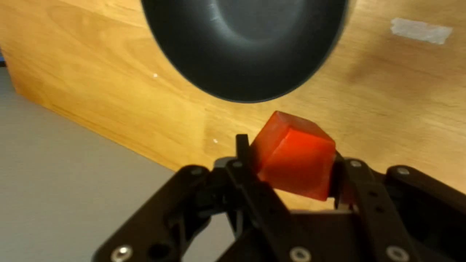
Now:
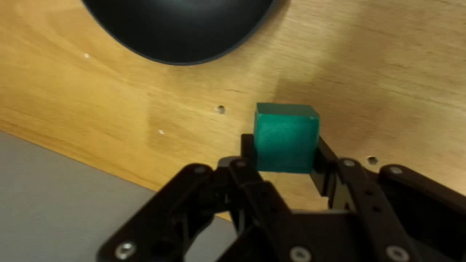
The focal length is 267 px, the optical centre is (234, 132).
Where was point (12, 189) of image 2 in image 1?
[98, 181]
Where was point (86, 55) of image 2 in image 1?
[155, 75]
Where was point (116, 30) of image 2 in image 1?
[185, 70]
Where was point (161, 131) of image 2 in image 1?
[215, 140]
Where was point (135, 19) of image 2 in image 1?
[199, 56]
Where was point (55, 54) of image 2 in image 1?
[130, 72]
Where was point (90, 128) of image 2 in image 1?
[155, 132]
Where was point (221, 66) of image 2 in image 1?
hidden
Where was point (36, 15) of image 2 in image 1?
[116, 41]
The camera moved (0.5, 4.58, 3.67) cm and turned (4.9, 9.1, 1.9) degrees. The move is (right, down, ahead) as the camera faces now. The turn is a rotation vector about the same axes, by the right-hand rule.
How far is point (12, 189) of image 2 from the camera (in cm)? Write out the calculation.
In image 1: (98, 181)
Lens distortion: small
Corrected for the turn = (98, 181) rotated by (-4.9, -9.1, -1.9) degrees = (38, 217)
Shift in y = 217 - 189 = 28 px
Pixels from centre = 217 - 132 = 85 px
Depth = (focal length · move down - pixels from centre · move ahead) / shift = (267 · 4.58 - 85 · 3.67) / 28 = (1222.86 - 311.95) / 28 = 910.91 / 28 = 32.5 cm
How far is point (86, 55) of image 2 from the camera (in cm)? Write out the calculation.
In image 1: (155, 75)
Lens distortion: small
Corrected for the turn = (155, 75) rotated by (-4.9, -9.1, -1.9) degrees = (106, 99)
Shift in y = 99 - 55 = 44 px
Pixels from centre = 99 - 132 = -33 px
Depth = (focal length · move down - pixels from centre · move ahead) / shift = (267 · 4.58 - (-33) · 3.67) / 44 = (1222.86 - (-121.11)) / 44 = 1343.97 / 44 = 30.5 cm
